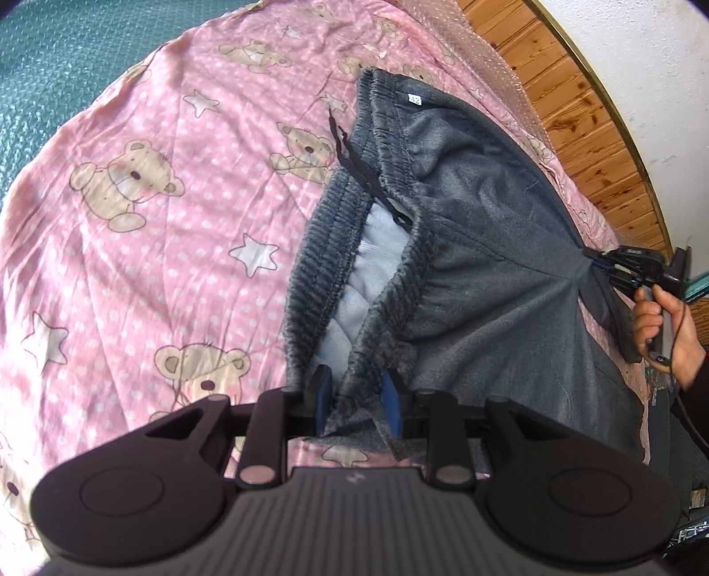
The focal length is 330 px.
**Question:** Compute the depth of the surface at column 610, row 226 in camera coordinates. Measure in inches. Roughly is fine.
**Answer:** 29 in

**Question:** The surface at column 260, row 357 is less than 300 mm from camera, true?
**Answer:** yes

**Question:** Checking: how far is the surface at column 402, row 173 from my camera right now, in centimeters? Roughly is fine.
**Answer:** 27 cm

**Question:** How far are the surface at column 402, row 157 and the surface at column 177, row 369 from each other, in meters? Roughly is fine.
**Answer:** 0.25 m

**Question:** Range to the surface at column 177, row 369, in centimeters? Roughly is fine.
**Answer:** 14 cm

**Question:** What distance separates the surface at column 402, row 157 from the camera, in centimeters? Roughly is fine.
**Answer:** 28 cm

